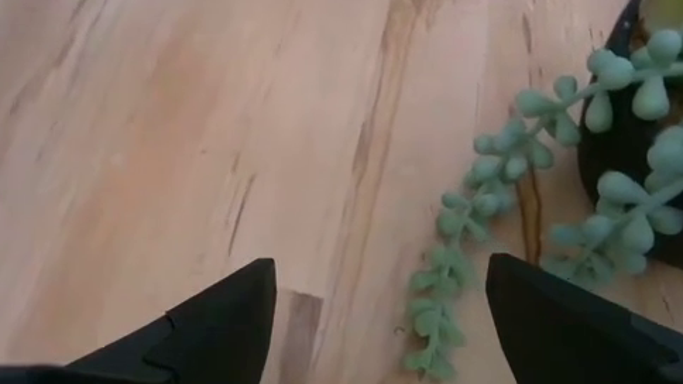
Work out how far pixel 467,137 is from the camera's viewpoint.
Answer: ~17.9cm
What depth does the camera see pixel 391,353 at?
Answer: ~13.9cm
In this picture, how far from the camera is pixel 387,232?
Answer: ~15.8cm
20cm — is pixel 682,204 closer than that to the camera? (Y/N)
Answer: Y
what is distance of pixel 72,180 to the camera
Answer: ~16.1cm
